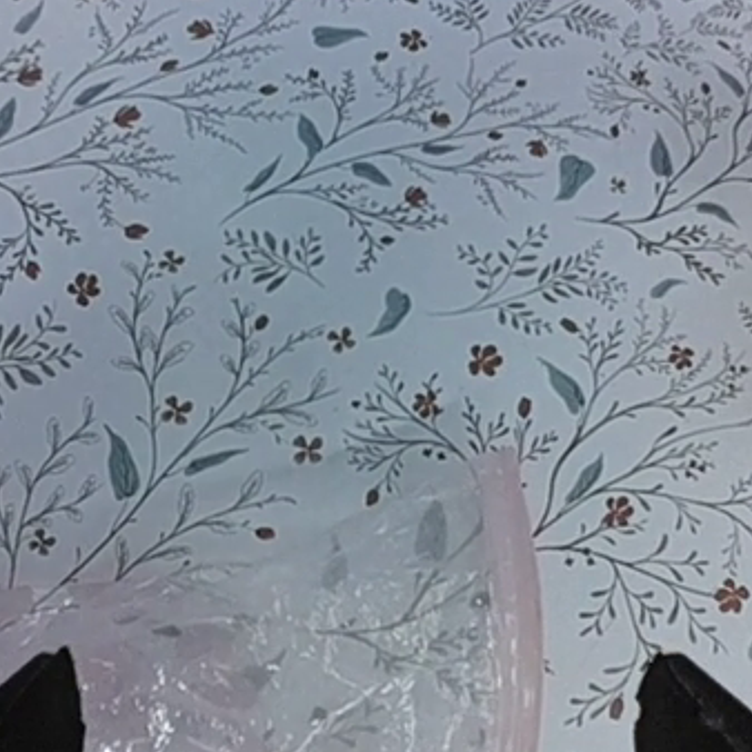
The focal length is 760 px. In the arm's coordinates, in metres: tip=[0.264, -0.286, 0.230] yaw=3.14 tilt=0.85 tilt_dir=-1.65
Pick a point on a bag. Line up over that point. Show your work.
Bag: at (276, 684)
Where the gripper would land: (318, 646)
Error right in the picture ≈ -0.017 m
Error up in the picture ≈ -0.017 m
Picture right, in the arm's axes = (cos(yaw), sin(yaw)) = (cos(3.14), sin(3.14)) = (-1.000, 0.002)
Picture up, in the arm's axes = (-sin(yaw), cos(yaw)) = (-0.002, -1.000)
Move = error right · picture right + error up · picture up = -0.017 · (-1.000, 0.002) + (-0.017) · (-0.002, -1.000) = (0.017, 0.017) m
New position = tip + move = (0.264, -0.286) + (0.017, 0.017) = (0.281, -0.269) m
Length of the move = √(0.017² + 0.017²) = 0.024 m
Lined up already (within 0.02 m)? 0.024 ≥ 0.02, so no
